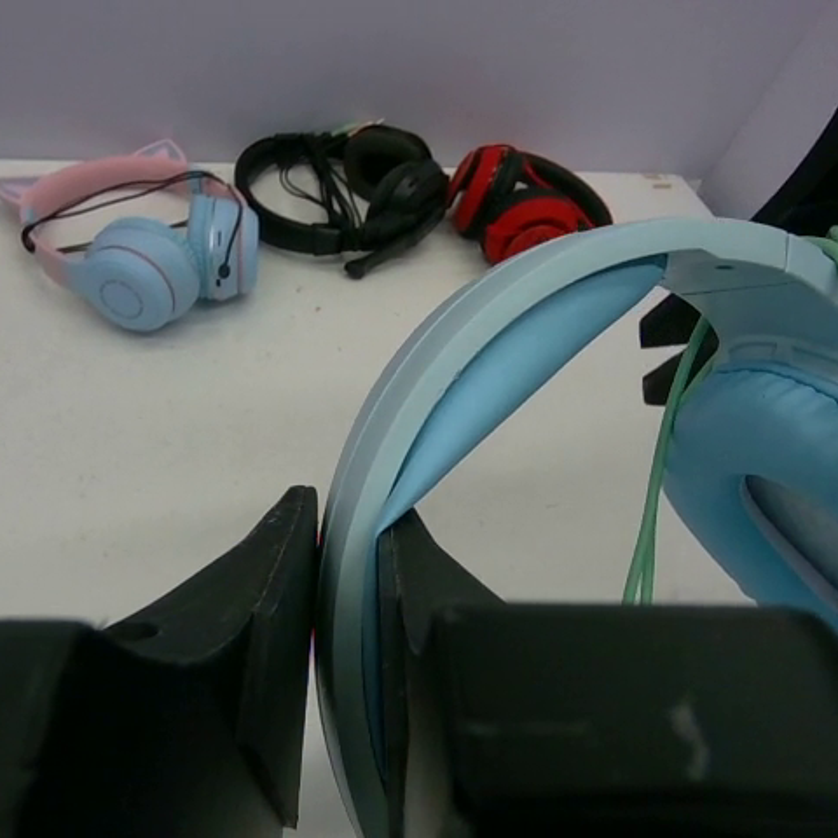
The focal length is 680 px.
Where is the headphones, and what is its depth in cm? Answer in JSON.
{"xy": [145, 269], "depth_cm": 47.4}
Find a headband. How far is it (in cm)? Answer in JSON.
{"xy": [482, 353], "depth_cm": 12.6}
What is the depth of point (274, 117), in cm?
65.0
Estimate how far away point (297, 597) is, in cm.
10.4
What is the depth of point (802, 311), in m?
0.159
